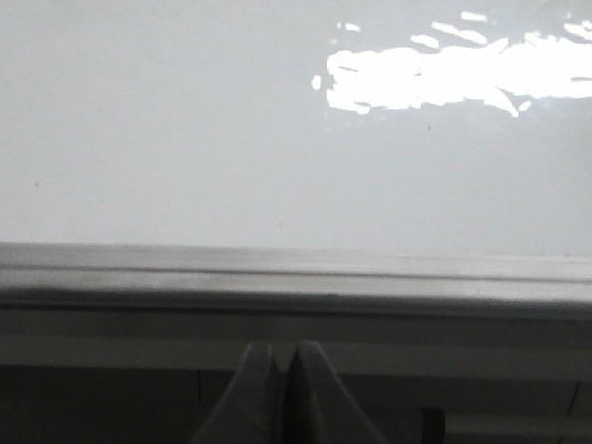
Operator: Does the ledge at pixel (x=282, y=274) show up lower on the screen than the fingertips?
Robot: No.
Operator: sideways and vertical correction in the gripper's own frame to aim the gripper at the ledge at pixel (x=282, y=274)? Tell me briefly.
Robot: Move 2 mm right and 39 mm down.
